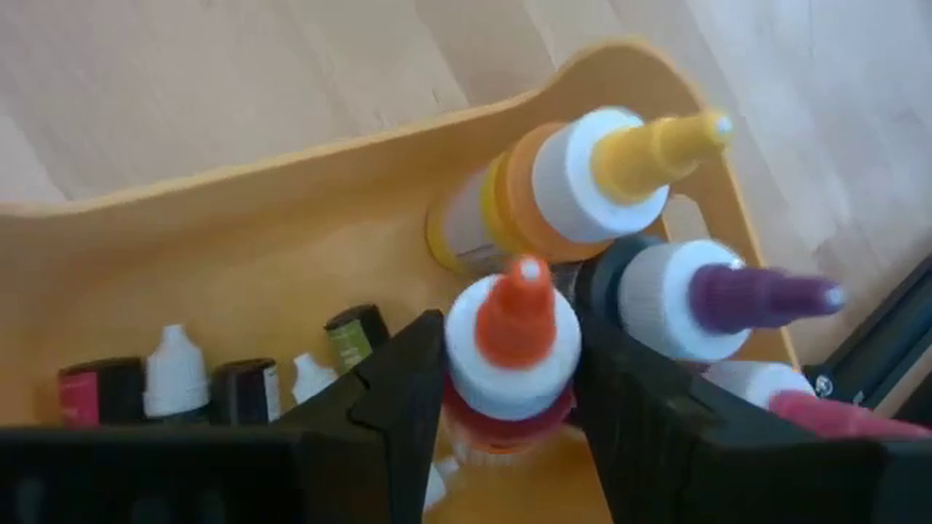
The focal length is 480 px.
Question: More than 2.4 centimeters wide: is that true of the purple-capped bottle at <728, 297>? True or false?
Answer: False.

Question: Need depth of the yellow-capped bottle at <612, 168> from the camera.
Answer: Roughly 9.5 centimeters.

